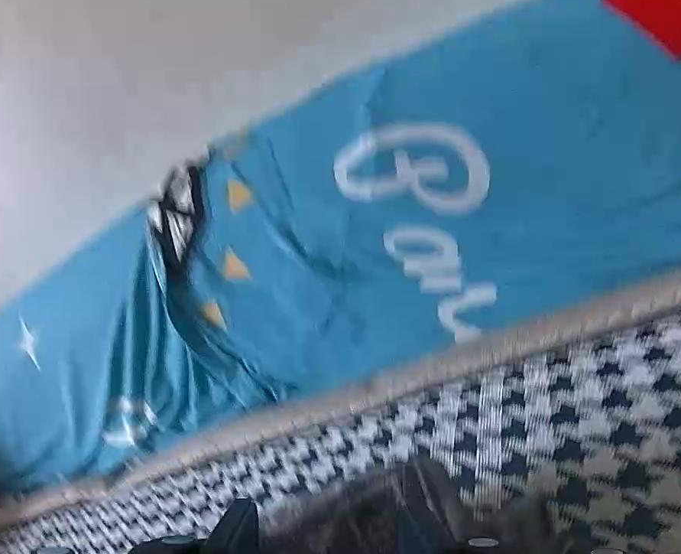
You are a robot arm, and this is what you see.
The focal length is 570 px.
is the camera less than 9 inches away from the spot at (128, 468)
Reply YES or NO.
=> NO
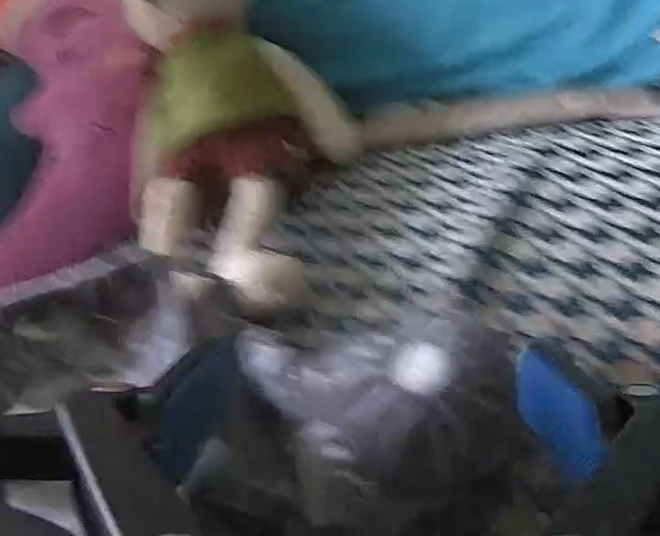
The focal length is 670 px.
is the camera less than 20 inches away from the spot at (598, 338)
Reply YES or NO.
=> YES
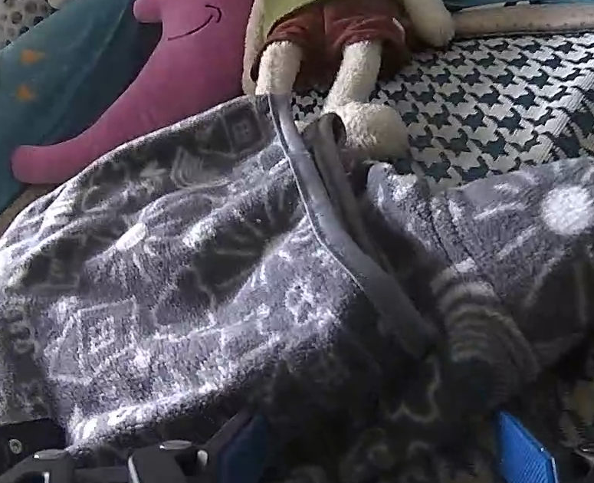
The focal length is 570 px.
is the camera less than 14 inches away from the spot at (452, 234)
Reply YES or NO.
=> YES
